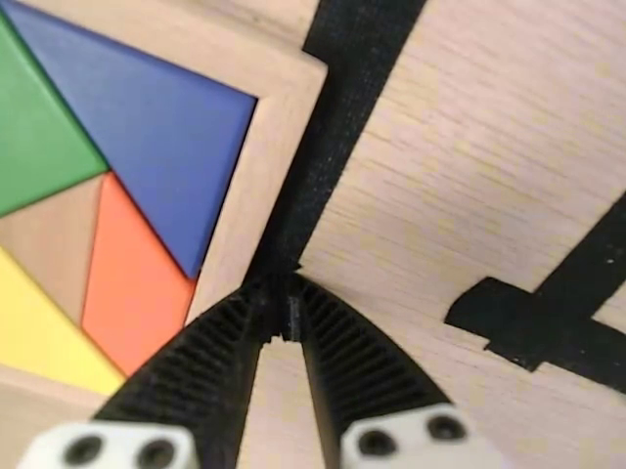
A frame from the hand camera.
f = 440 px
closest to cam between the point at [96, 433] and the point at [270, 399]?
point at [96, 433]
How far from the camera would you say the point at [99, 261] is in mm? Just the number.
109
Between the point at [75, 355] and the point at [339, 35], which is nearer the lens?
point at [339, 35]
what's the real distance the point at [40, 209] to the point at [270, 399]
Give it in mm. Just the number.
89
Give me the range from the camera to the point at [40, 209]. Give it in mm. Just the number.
103
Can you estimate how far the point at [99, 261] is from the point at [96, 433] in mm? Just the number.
47
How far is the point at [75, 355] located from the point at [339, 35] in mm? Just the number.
111
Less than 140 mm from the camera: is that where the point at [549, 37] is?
Yes.
